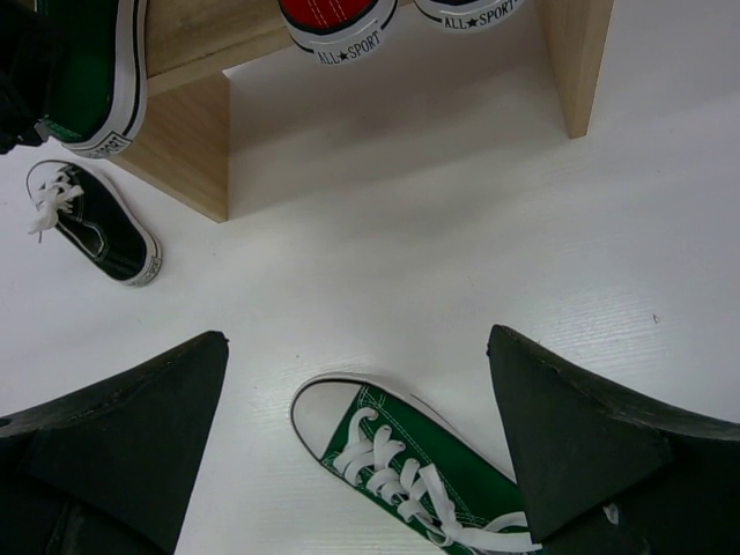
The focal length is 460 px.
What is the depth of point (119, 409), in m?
0.086
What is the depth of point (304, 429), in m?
0.389
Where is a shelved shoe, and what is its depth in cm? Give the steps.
Location: (340, 31)
Opposite edges: (290, 32), (384, 32)
Apparent span = 384 - 290 = 94 px
Real span ~ 4.9 cm
Depth = focal length * real span / apparent span = 460 * 4.9 / 94 = 24.0 cm
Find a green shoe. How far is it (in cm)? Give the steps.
Location: (98, 89)
Opposite edges: (54, 79), (146, 79)
Apparent span = 146 - 54 = 92 px
Real span ~ 5.4 cm
Depth = focal length * real span / apparent span = 460 * 5.4 / 92 = 27.0 cm
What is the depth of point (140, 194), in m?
0.579
